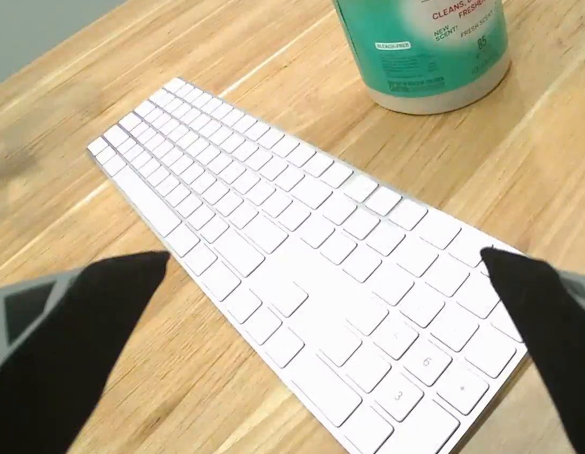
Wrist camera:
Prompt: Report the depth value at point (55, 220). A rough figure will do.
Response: Looks like 43 centimetres.

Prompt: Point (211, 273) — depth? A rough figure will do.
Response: 31 centimetres or so.

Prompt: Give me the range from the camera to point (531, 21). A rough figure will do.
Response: Around 37 centimetres.

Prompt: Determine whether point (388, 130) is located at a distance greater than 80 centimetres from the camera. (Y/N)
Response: N

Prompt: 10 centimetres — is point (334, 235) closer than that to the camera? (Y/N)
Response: N

